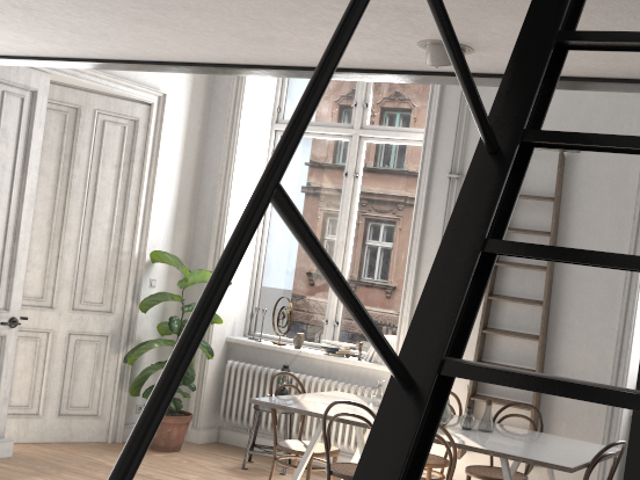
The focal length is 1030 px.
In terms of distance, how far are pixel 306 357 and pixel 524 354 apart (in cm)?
210

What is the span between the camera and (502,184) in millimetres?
1843

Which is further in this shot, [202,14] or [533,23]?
[202,14]

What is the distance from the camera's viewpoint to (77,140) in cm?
831

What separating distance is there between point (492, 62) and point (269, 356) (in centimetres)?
599

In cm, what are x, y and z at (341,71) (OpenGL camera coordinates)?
(8, 62, -385)

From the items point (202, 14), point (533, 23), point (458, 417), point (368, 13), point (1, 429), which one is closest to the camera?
point (533, 23)

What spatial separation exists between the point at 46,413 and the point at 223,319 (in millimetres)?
1695

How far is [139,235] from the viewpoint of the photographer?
8.66 meters

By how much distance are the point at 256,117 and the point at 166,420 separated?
2765 millimetres

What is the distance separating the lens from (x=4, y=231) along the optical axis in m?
7.54

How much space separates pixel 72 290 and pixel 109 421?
45.1 inches

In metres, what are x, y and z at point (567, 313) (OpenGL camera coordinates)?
(1.81, -0.54, -7.38)

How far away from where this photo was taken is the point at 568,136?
1853mm

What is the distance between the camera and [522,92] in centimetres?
194

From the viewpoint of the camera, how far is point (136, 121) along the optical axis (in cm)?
859

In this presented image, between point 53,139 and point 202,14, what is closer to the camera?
point 202,14

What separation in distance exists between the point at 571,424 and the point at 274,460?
215 cm

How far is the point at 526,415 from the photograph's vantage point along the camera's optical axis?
7.47 metres

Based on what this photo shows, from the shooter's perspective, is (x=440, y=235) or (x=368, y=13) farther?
(x=440, y=235)

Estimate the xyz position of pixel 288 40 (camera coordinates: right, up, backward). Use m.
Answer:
(-0.10, 0.67, -3.49)

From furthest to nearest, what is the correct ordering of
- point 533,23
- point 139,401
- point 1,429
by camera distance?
1. point 139,401
2. point 1,429
3. point 533,23

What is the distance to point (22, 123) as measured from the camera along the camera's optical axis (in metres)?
7.58
